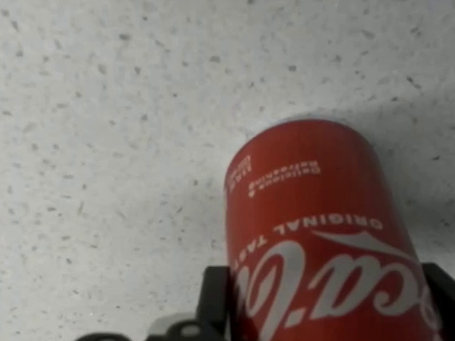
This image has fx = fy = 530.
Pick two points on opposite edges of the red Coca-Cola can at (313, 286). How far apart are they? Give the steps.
True span ≈ 5.3 cm
Opposite edges: (235, 315), (414, 250)
Apparent span = sqrt((414 - 235)^2 + (315 - 250)^2) = 190 px
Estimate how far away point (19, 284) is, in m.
0.233
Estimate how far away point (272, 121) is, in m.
0.181
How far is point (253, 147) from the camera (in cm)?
17.9
